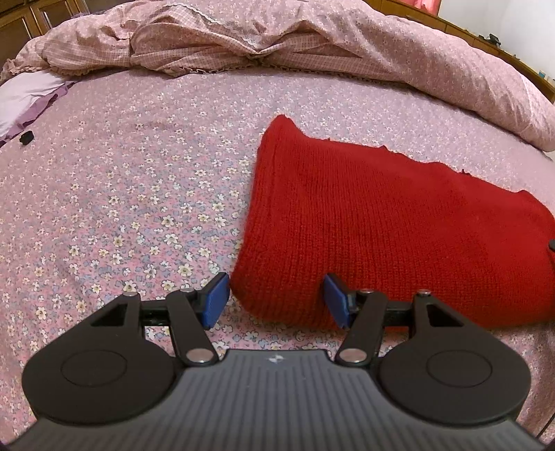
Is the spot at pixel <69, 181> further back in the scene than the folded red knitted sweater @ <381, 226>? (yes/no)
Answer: yes
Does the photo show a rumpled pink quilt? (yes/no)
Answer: yes
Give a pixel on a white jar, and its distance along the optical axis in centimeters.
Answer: not found
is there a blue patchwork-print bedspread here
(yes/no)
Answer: no
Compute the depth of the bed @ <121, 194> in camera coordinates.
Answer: 22.7cm
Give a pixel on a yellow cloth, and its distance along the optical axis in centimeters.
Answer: not in the image
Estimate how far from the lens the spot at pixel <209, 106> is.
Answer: 35.7cm
